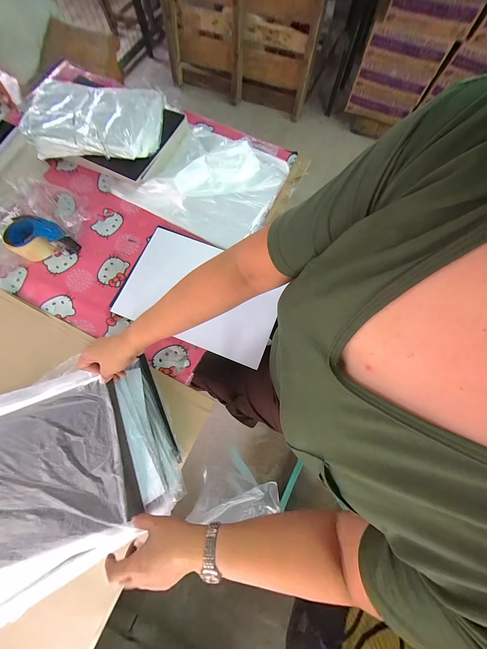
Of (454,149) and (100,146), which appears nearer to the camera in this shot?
(454,149)

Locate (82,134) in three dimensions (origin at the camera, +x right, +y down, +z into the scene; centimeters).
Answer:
(-41.5, -49.1, 58.6)

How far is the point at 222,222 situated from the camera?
0.617m

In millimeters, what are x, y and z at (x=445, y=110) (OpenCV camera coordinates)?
(141, -150, 159)

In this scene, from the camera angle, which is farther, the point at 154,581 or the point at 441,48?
the point at 441,48

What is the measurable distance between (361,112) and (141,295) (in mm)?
1896

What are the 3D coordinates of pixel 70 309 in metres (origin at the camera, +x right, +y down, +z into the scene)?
(-0.424, -0.036, 0.556)

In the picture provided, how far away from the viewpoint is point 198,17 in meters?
1.308

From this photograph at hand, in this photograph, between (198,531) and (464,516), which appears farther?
(198,531)

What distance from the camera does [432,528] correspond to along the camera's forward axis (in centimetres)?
15.6

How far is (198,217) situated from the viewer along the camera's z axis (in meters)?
0.614

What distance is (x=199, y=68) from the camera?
1635 mm

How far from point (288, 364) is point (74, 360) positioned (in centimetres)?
47.1

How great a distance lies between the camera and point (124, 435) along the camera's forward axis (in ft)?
1.374

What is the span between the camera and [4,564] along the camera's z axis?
0.376 m

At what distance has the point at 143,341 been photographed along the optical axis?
0.377 meters

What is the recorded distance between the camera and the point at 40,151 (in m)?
0.599

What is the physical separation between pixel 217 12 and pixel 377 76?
966 millimetres

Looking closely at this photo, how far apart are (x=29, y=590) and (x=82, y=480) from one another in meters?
0.169

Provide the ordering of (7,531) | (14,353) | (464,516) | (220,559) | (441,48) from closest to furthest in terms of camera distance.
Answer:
1. (464,516)
2. (220,559)
3. (7,531)
4. (14,353)
5. (441,48)

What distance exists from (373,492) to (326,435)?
54 millimetres

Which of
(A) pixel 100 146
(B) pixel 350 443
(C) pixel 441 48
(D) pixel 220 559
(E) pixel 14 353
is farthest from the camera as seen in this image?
(C) pixel 441 48

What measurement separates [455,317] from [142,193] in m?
0.703
